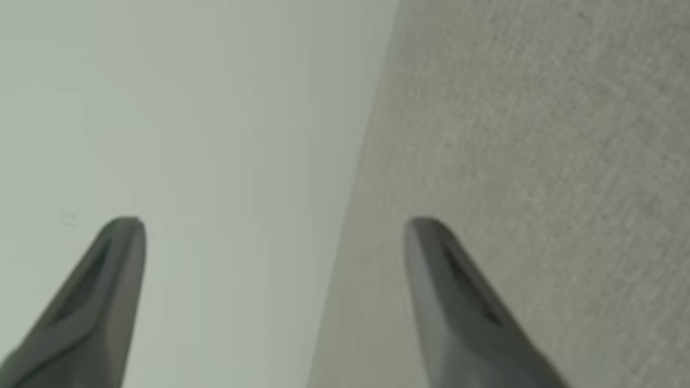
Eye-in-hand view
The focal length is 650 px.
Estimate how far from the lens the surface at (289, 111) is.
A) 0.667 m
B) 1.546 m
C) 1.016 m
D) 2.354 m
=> A)
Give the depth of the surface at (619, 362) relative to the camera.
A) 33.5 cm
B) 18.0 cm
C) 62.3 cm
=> B)
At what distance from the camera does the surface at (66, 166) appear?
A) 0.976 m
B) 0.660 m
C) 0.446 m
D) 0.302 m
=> B)
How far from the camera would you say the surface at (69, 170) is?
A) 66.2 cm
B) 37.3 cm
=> A)
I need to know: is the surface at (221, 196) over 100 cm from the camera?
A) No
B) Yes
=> A)
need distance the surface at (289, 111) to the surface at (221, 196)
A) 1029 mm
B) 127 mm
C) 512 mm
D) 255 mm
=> B)
